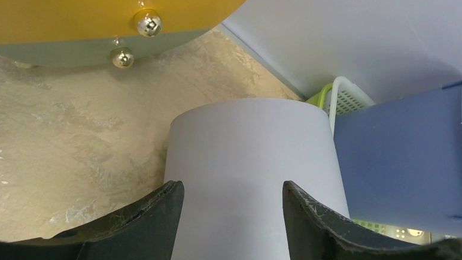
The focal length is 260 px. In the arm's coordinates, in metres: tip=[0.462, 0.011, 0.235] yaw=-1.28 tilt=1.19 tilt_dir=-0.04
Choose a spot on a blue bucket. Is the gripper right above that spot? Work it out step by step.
Blue bucket: pixel (415, 145)
Going straight down, the gripper lands at: (124, 193)
Offset right in the image ≈ 0.303 m
Offset up in the image ≈ 0.067 m
Image right, in the arm's axes = (cos(yaw), sin(yaw)) = (cos(-1.28), sin(-1.28)) = (0.287, -0.958)
Image up, in the arm's axes = (-sin(yaw), cos(yaw)) = (0.958, 0.287)
Move = offset right · image right + offset up · image up = 0.303 · (0.287, -0.958) + 0.067 · (0.958, 0.287) = (0.151, -0.271) m
Goal = tip + move = (0.462, 0.011) + (0.151, -0.271) = (0.613, -0.260) m
Length of the move = √(0.151² + (-0.271)²) = 0.310 m
Lined up (within 0.02 m)? 0.310 ≥ 0.02, so no
